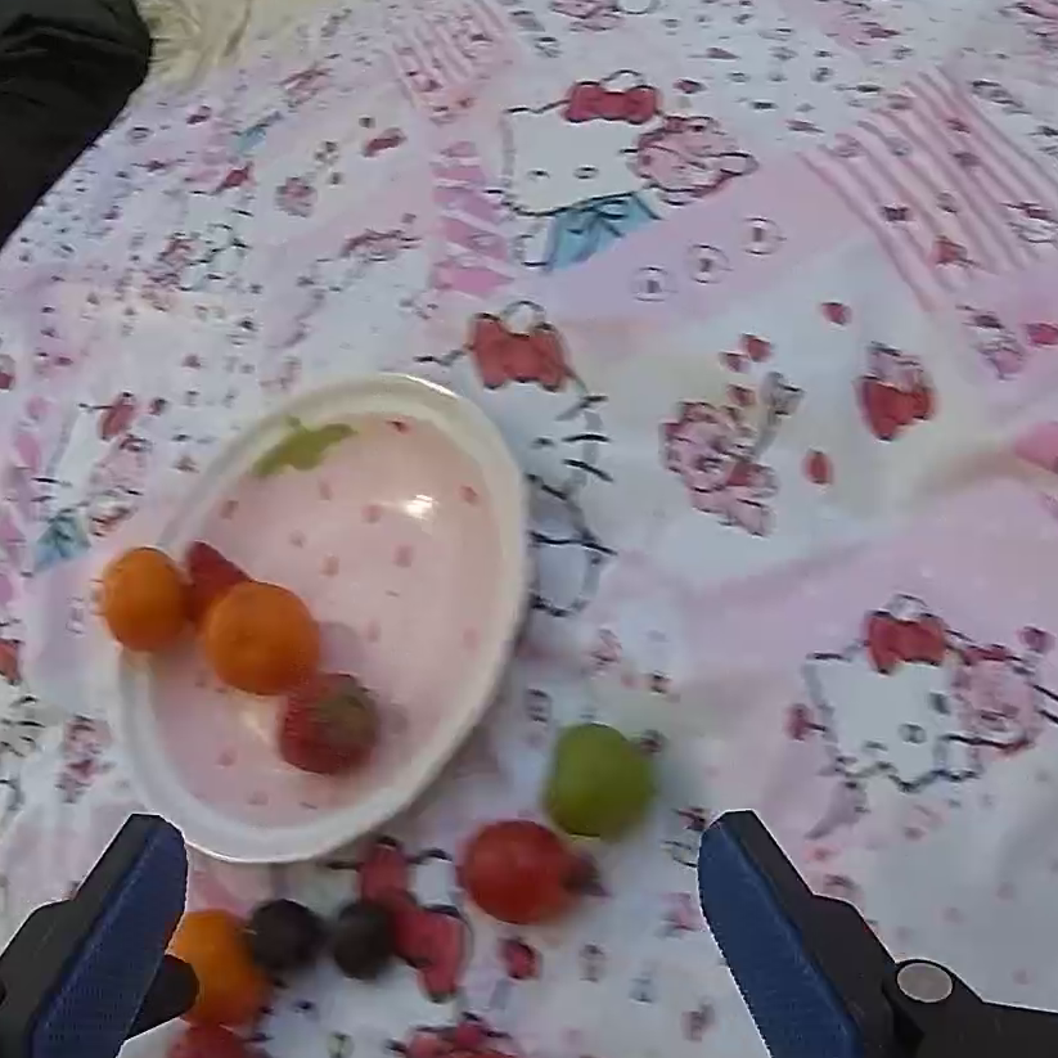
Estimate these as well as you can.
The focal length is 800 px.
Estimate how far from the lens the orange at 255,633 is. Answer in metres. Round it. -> Approximately 0.29 m
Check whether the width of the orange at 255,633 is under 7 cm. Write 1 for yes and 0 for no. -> 1
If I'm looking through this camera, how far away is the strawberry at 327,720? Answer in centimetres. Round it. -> Approximately 26 cm
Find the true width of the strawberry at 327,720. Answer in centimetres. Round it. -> Approximately 3 cm
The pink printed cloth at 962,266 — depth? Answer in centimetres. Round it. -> Approximately 20 cm
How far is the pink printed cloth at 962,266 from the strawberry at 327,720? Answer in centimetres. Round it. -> Approximately 26 cm
